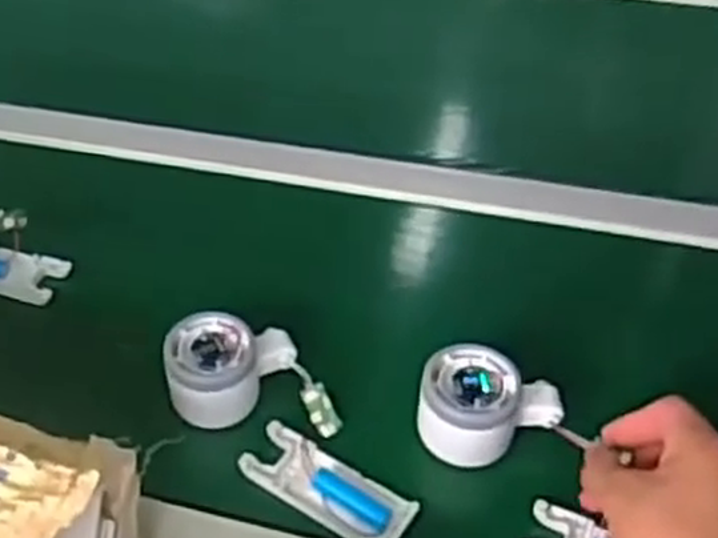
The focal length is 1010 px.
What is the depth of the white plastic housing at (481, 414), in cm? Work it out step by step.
Opposite edges: (416, 408), (564, 408)
Physical size ≈ 8.9 cm
Size in pixels = 564 − 416 = 148 px
Distance from the camera = focal length × physical size / size in pixels = 1010 × 8.9 / 148 = 60.7 cm
